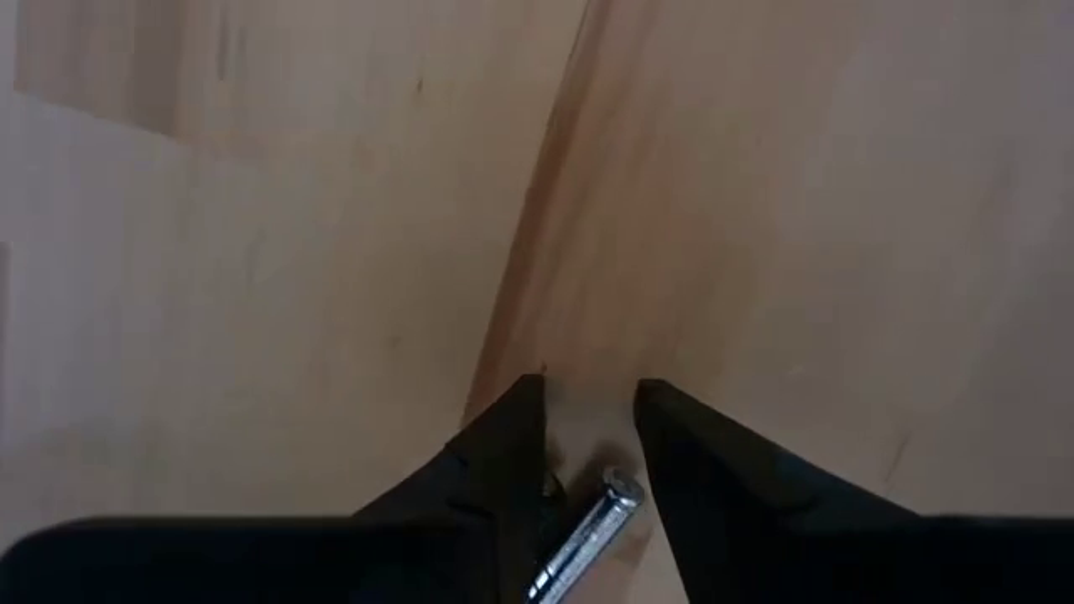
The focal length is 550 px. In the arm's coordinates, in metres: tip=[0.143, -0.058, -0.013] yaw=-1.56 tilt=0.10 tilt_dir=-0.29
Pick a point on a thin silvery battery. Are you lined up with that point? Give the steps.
Thin silvery battery: at (583, 534)
Spot straight below the gripper: (590, 402)
Gap right in the picture ≈ -0.001 m
Gap up in the picture ≈ -0.026 m
Picture right, in the arm's axes = (cos(yaw), sin(yaw)) = (cos(-1.56), sin(-1.56)) = (0.011, -1.000)
Picture up, in the arm's axes = (-sin(yaw), cos(yaw)) = (1.000, 0.011)
Move = gap right * picture right + gap up * picture up = -0.001 * (0.011, -1.000) + (-0.026) * (1.000, 0.011) = (-0.026, 0.001) m
New position = tip + move = (0.143, -0.058) + (-0.026, 0.001) = (0.117, -0.057) m
Distance to move = sqrt((-0.026)^2 + 0.001^2) = 0.026 m
Lined up (within 0.02 m)? 0.026 >= 0.02, so no
